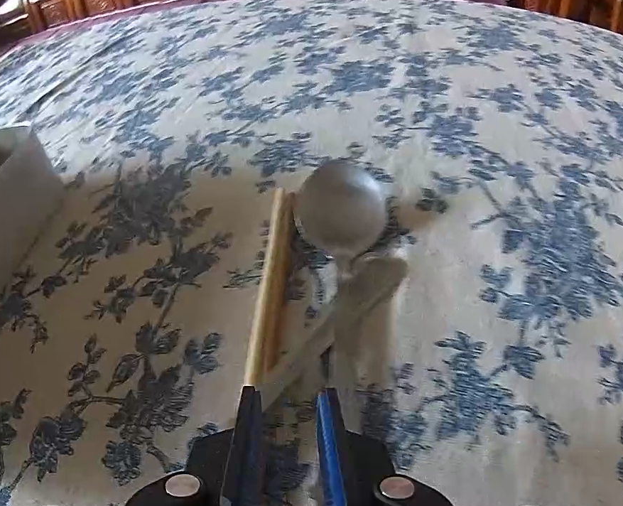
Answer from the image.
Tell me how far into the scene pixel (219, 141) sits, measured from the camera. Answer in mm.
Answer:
Approx. 272 mm.
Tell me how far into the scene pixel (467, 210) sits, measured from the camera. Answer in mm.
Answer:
Approx. 211 mm.
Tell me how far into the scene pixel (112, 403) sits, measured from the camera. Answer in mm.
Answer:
Approx. 155 mm.
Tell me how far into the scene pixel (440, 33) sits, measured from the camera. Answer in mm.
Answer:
Approx. 391 mm.
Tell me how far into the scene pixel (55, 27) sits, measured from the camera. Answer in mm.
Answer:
Approx. 1219 mm.
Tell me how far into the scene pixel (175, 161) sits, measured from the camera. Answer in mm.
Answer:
Approx. 264 mm.
